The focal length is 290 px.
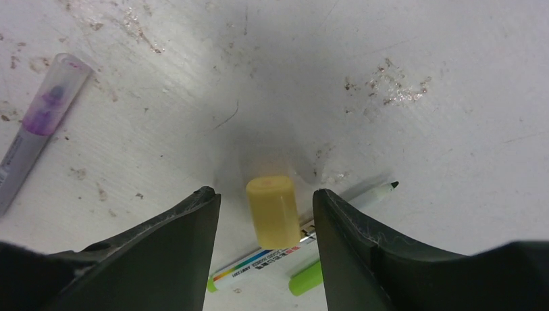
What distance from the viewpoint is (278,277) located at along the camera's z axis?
0.636 feet

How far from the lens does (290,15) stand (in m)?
0.117

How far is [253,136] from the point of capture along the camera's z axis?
143mm

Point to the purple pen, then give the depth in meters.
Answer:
(28, 141), 0.130 meters

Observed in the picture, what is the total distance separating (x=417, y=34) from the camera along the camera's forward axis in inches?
4.78

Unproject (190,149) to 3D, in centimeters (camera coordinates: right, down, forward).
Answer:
(-4.2, -0.3, 14.6)

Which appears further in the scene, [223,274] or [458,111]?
[223,274]

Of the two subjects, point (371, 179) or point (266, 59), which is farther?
point (371, 179)

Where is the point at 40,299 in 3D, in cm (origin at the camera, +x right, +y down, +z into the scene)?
(-3.1, 1.9, 3.9)

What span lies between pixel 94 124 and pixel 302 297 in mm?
169

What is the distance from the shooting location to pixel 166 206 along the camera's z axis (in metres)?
0.164

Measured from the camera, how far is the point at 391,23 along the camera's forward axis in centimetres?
11.9

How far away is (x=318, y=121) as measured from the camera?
140mm

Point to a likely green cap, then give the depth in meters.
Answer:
[305,280], 0.185 meters

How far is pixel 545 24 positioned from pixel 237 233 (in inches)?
6.89

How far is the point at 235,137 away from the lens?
0.143 m

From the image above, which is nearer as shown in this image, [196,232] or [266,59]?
[196,232]

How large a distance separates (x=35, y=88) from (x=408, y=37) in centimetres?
16.6

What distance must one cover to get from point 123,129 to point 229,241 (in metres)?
0.087
